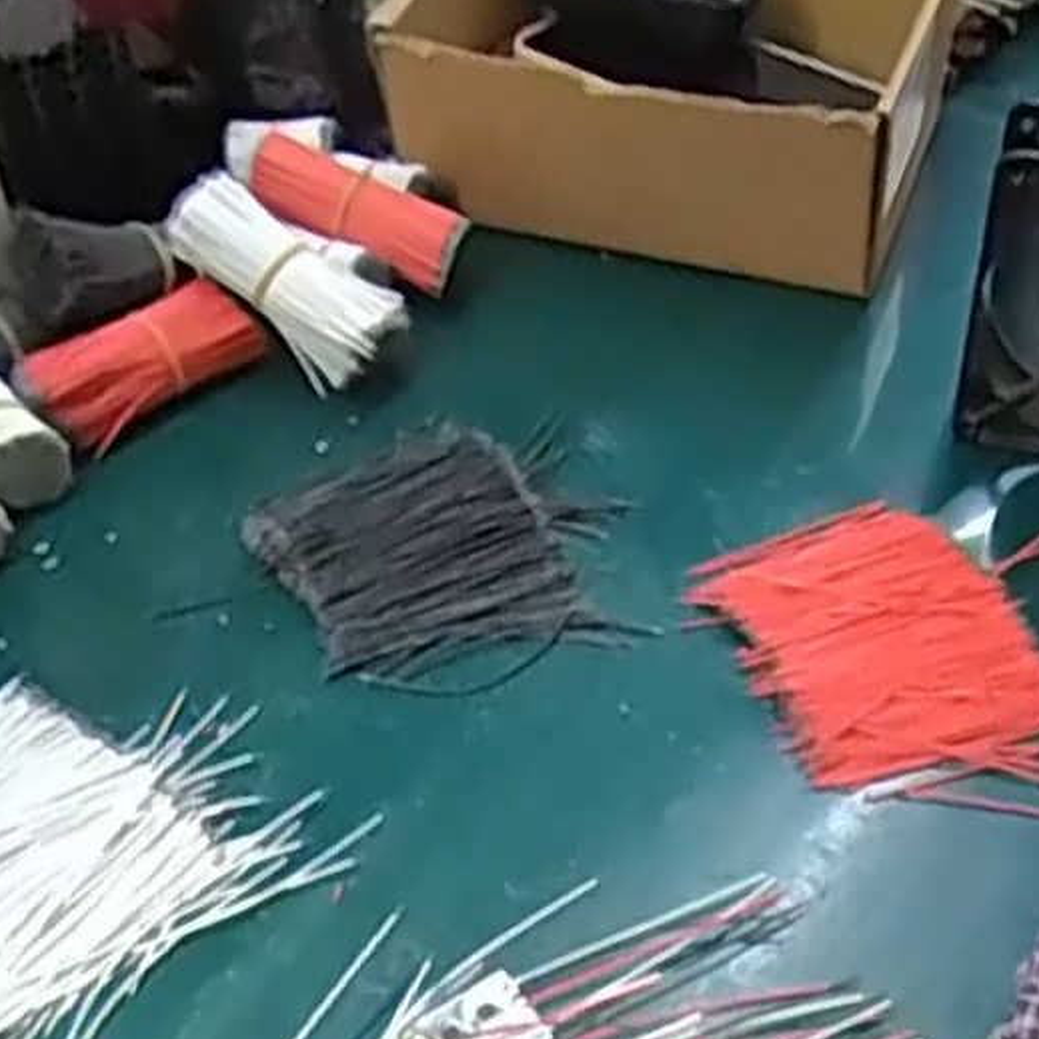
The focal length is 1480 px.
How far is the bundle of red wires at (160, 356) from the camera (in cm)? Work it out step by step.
Opposite edges: (45, 416), (238, 301)
True size ≈ 8.7 cm
Size in the image = √((238 - 45)² + (416 - 301)²) = 225 px
Depth = focal length × true size / size in the image = 1480 × 8.7 / 225 = 57.2 cm
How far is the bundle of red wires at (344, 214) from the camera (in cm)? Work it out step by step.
Opposite edges: (250, 165), (456, 259)
True size ≈ 9.4 cm
Size in the image = √((456 - 250)² + (259 - 165)²) = 226 px
Depth = focal length × true size / size in the image = 1480 × 9.4 / 226 = 61.6 cm
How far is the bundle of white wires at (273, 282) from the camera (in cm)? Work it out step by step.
Opposite edges: (190, 186), (374, 361)
True size ≈ 9.9 cm
Size in the image = √((374 - 190)² + (361 - 186)²) = 254 px
Depth = focal length × true size / size in the image = 1480 × 9.9 / 254 = 57.7 cm
